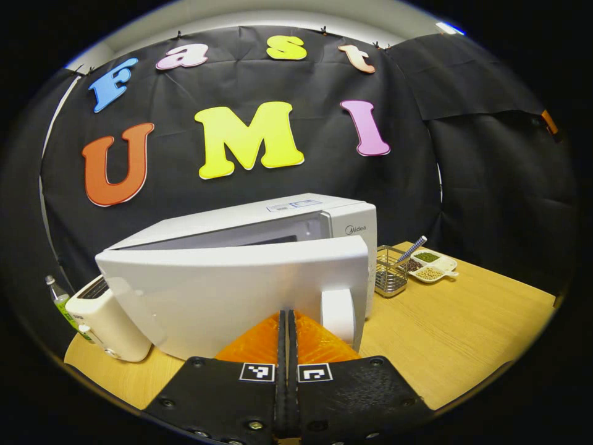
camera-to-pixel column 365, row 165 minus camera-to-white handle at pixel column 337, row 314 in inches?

Approx. 21.5 inches.

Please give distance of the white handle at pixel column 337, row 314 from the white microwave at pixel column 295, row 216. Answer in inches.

Approx. 5.6 inches.

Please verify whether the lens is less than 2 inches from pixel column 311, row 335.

No.

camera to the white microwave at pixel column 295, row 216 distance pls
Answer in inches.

Approx. 9.2 inches.

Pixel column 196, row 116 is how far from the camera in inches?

Approx. 19.2 inches.

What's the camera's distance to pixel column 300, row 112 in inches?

Approx. 23.5 inches.

